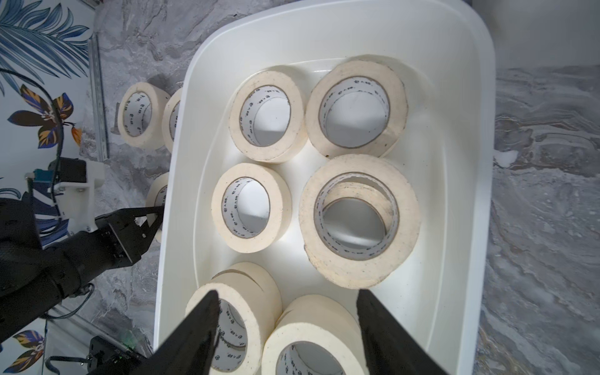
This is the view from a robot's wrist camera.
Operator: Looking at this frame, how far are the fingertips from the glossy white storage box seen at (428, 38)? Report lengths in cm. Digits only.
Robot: 25.6
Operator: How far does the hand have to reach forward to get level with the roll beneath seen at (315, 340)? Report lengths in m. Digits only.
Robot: 0.064
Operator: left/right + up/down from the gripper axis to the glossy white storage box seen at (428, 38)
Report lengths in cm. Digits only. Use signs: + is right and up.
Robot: (13.5, 11.5)
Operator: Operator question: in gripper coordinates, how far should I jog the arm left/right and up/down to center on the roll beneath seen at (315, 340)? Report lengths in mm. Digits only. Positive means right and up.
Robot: (25, -144)
